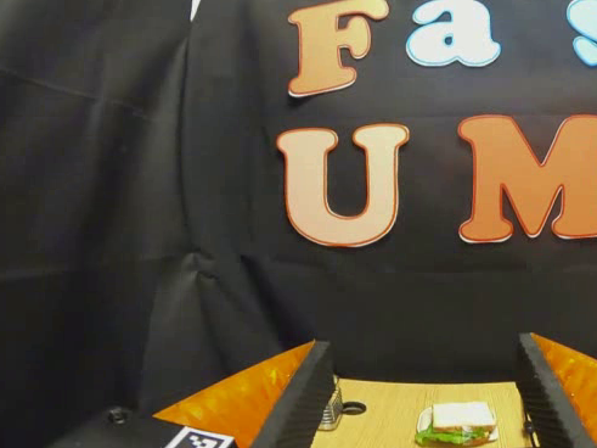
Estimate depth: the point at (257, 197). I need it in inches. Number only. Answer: 39.0
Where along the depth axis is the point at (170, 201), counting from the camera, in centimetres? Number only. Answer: 88.2
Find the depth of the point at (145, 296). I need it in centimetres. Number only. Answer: 77.3
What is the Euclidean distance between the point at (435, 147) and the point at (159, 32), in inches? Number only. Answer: 31.2
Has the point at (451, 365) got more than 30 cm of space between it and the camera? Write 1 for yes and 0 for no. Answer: 1
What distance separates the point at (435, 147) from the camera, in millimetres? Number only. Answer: 811
